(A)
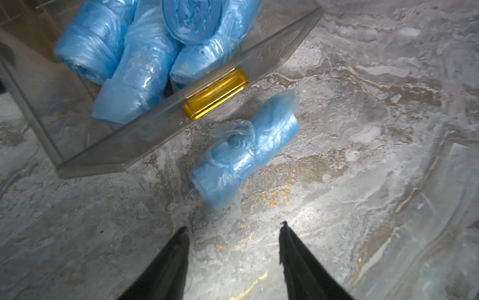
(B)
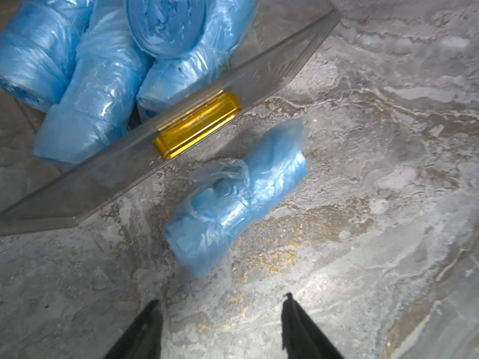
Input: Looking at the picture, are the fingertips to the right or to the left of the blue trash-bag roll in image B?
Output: right
